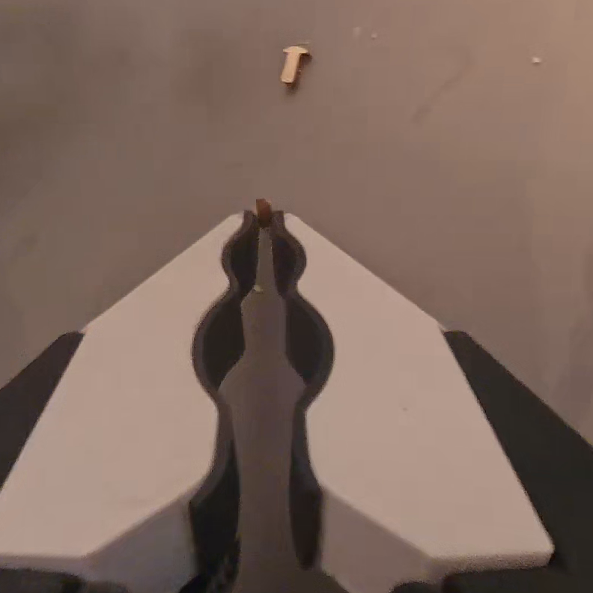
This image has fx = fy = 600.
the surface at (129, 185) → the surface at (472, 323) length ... 10.7 cm
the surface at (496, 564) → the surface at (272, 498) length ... 9.7 cm
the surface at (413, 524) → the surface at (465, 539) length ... 0.6 cm
